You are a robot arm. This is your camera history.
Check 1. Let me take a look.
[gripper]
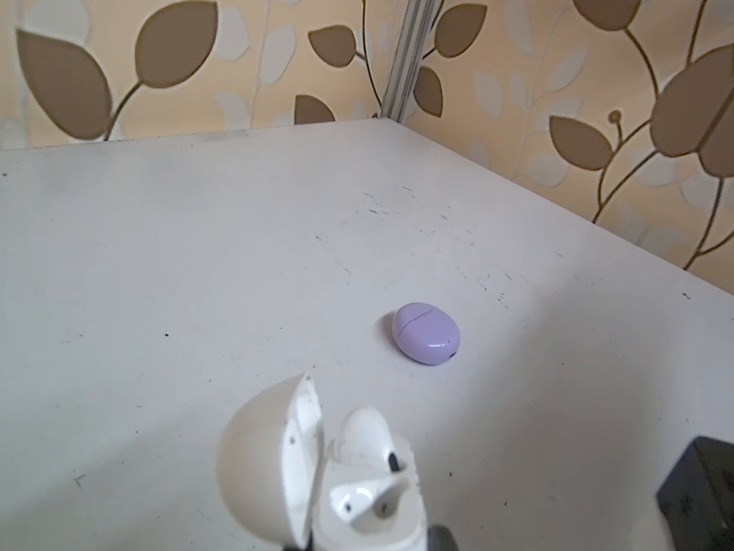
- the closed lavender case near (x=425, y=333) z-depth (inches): 12.1
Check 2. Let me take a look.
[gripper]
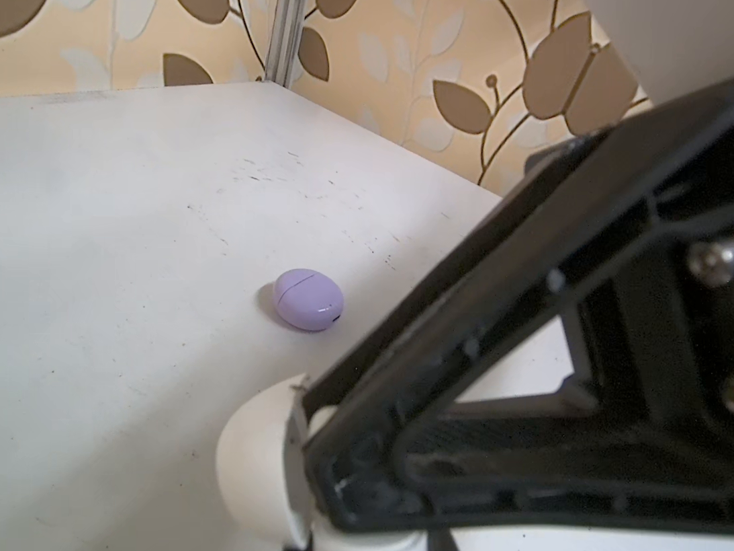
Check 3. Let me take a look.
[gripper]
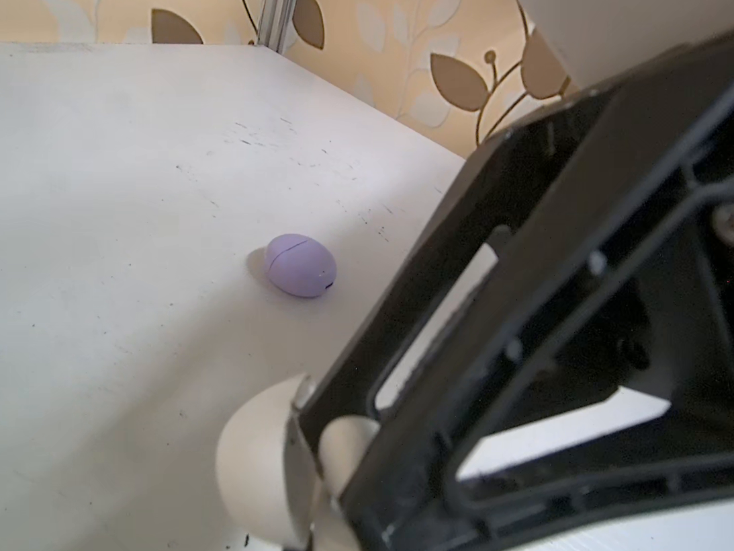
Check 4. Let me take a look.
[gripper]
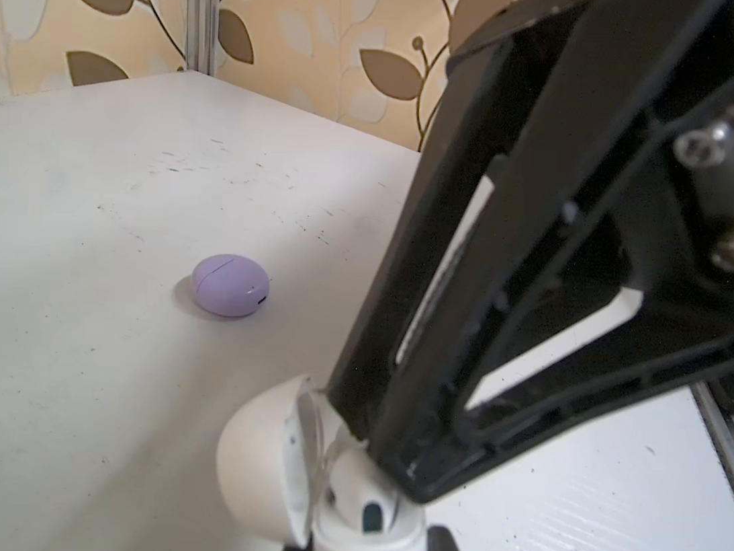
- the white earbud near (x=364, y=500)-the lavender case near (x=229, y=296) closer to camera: white earbud
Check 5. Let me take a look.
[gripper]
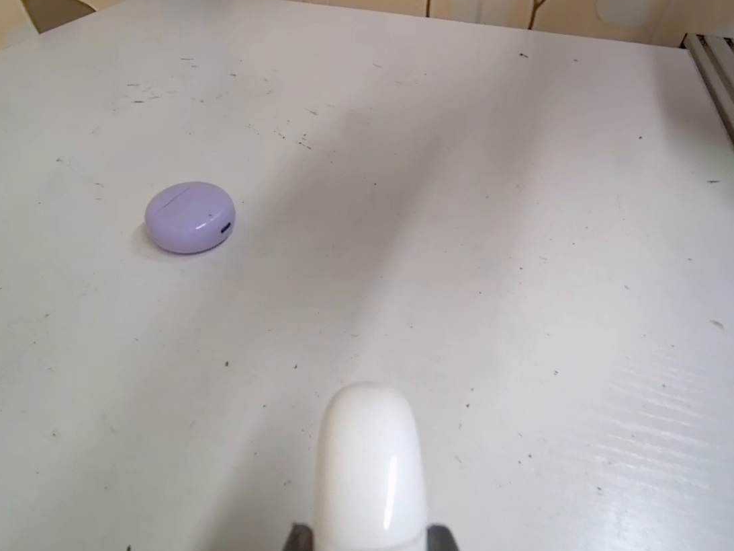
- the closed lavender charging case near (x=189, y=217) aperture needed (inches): 1.9
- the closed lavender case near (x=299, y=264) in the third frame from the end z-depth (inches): 11.5
